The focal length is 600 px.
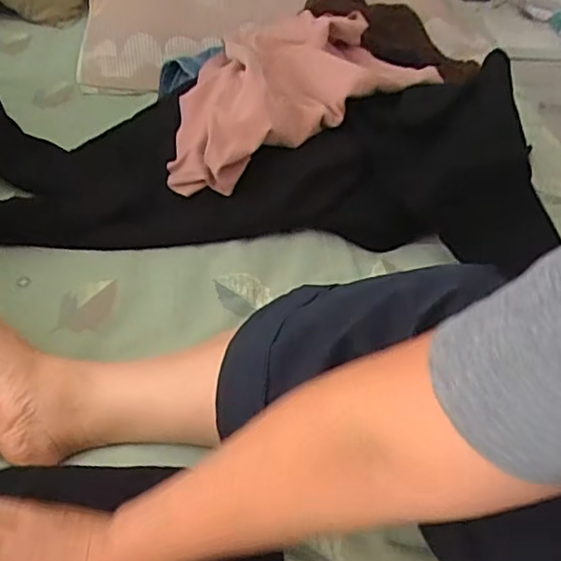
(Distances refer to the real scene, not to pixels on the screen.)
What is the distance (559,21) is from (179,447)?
54.92 inches

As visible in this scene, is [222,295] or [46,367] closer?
[46,367]

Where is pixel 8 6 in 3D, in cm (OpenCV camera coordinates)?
(-50.0, -49.8, 111.5)

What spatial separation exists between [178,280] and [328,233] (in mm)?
217

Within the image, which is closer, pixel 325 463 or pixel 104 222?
pixel 325 463

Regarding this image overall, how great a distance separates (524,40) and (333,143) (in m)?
0.875

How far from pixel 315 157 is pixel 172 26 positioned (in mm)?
573

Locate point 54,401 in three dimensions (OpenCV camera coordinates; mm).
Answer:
(-210, 112, 533)

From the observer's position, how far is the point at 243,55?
2.834ft

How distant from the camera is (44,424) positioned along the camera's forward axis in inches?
20.73

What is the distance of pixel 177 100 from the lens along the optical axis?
2.788ft

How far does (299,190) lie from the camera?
0.801 m

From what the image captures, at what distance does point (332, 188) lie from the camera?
809 millimetres

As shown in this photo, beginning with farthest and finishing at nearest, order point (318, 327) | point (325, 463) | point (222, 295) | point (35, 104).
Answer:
point (35, 104), point (222, 295), point (318, 327), point (325, 463)

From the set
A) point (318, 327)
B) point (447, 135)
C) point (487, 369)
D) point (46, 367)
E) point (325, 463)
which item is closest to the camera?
point (487, 369)

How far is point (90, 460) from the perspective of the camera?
0.538 metres

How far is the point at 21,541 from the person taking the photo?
421mm

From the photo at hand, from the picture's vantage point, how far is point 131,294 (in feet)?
2.261

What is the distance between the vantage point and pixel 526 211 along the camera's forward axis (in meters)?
0.833

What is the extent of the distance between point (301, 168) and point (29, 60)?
529 millimetres

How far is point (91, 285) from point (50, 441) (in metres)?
0.213

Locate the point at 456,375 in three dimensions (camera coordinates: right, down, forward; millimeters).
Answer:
(77, 42, 269)

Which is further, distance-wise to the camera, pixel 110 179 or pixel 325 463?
pixel 110 179
